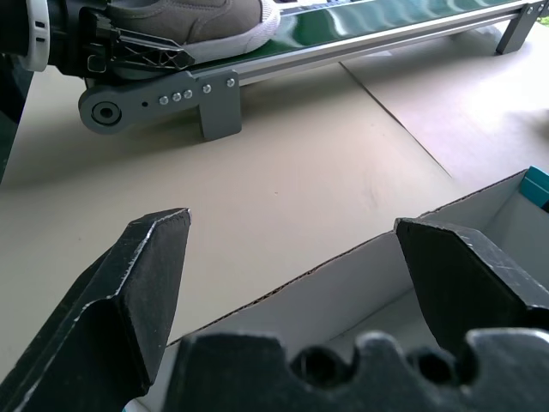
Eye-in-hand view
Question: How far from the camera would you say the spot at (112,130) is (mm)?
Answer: 276 millimeters

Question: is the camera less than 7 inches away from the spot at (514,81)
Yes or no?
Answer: no

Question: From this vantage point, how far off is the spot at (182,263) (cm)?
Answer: 9.6 centimeters

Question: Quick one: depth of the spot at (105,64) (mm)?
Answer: 239 millimeters

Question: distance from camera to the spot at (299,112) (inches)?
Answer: 14.7 inches

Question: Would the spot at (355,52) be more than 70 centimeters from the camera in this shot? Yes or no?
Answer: no

